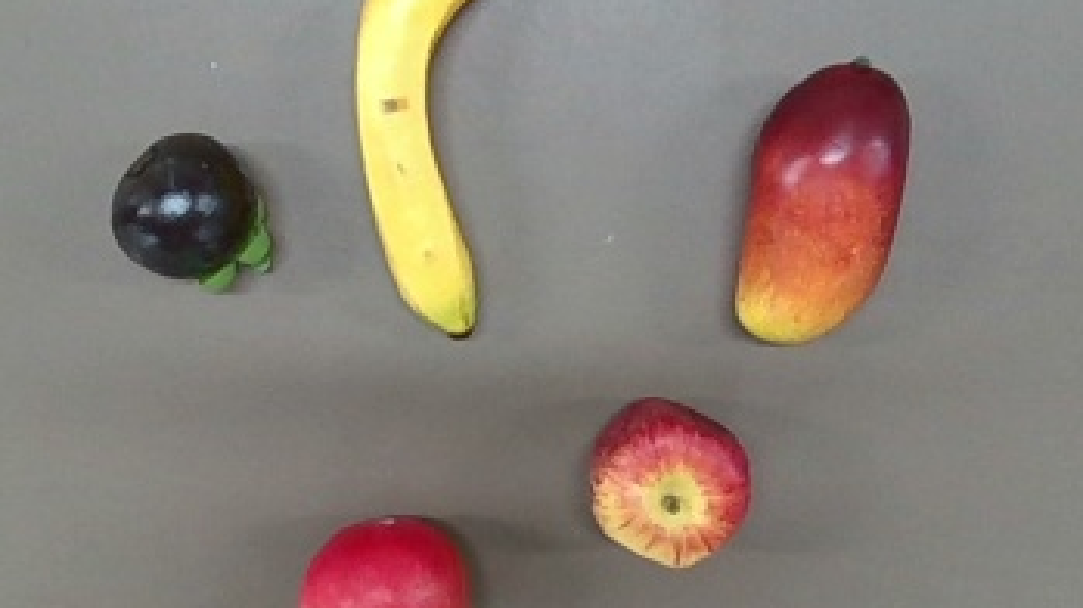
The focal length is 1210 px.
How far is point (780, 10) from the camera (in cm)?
52.7
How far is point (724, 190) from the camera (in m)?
0.542
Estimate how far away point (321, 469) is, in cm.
57.2
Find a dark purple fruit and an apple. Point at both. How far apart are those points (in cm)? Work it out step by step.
Dark purple fruit: pixel (181, 206), depth ~ 50.0 cm
Apple: pixel (671, 473), depth ~ 50.8 cm
Offset across the image ~ 23.3 cm
Depth offset = 50.8 - 50.0 = 0.8 cm
Straight-line distance = sqrt(offset across the image**2 + depth offset**2) = sqrt(23.3**2 + 0.8**2) = 23.3 cm
